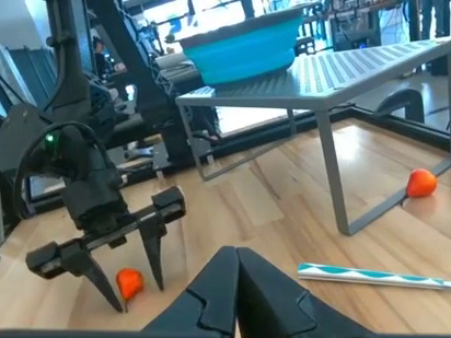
The small orange toy fruit at (x=423, y=182) left of the gripper? Answer: no
